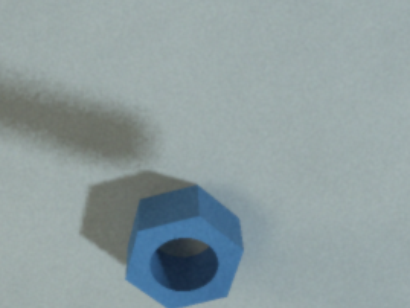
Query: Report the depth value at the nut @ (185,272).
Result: approx. 187 millimeters
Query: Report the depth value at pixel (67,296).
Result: approx. 198 millimeters
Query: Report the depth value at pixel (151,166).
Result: approx. 178 millimeters
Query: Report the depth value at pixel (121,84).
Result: approx. 167 millimeters
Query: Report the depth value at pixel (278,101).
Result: approx. 171 millimeters
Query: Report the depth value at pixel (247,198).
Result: approx. 184 millimeters
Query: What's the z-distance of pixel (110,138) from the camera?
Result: approx. 174 millimeters
